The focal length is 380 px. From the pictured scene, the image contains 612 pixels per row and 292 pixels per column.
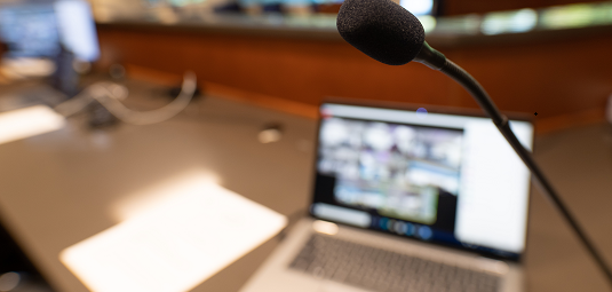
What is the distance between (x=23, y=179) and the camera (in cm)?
102

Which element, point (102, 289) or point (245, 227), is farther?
point (245, 227)

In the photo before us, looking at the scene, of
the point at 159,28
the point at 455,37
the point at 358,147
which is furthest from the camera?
the point at 159,28

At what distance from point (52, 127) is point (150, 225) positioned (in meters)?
0.89

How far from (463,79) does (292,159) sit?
789mm

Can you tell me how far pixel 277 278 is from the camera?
634 mm

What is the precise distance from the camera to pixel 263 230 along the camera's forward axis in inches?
30.4

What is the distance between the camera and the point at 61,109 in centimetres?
160

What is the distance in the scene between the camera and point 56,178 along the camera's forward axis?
1.03 meters

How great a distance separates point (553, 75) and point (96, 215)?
1.28 metres

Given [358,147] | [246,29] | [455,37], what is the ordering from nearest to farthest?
[358,147]
[455,37]
[246,29]

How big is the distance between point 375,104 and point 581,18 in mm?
964

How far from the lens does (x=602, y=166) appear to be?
0.98m

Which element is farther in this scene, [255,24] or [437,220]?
[255,24]

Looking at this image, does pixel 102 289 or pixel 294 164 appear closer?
pixel 102 289

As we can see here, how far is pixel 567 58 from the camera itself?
1.13 metres

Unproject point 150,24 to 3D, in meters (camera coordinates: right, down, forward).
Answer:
(-0.80, -0.62, 1.95)

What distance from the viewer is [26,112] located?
1596 mm

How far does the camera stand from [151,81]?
2.04m

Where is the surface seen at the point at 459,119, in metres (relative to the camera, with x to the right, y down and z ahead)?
(0.27, -0.05, 0.66)

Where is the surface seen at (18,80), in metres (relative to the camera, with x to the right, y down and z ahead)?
(-1.66, -0.38, 2.22)

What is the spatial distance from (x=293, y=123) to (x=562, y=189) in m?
0.83

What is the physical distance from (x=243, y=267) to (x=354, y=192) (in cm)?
25
